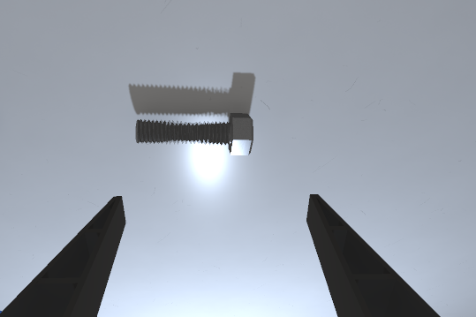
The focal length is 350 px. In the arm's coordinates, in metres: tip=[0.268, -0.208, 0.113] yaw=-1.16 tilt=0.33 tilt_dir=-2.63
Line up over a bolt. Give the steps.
Bolt: at (211, 133)
Spot straight below the gripper: (210, 95)
Offset right in the picture ≈ 0.000 m
Offset up in the picture ≈ -0.018 m
Picture right, in the arm's axes = (cos(yaw), sin(yaw)) = (cos(-1.16), sin(-1.16)) = (0.399, -0.917)
Picture up, in the arm's axes = (-sin(yaw), cos(yaw)) = (0.917, 0.399)
Move = offset right × picture right + offset up × picture up = 0.000 × (0.399, -0.917) + (-0.018) × (0.917, 0.399) = (-0.017, -0.007) m
Target = tip + move = (0.268, -0.208) + (-0.017, -0.007) = (0.251, -0.215) m
Distance to move = √((-0.017)² + (-0.007)²) = 0.018 m
Lined up before moving (within 0.02 m)? 0.018 < 0.02, so yes
